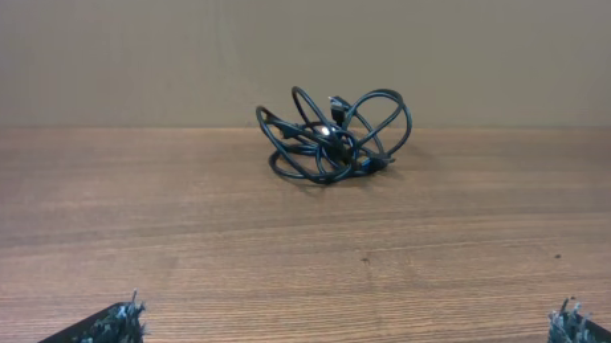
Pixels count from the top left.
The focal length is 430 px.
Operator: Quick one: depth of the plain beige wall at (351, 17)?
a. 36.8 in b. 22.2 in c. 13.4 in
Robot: b
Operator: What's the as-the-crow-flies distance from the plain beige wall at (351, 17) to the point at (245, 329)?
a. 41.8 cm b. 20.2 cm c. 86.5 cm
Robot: a
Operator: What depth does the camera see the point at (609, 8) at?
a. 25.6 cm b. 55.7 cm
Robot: b
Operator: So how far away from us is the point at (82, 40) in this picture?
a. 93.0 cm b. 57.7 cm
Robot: b
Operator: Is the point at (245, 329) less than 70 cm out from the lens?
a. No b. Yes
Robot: b
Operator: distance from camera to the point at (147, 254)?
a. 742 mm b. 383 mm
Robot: b
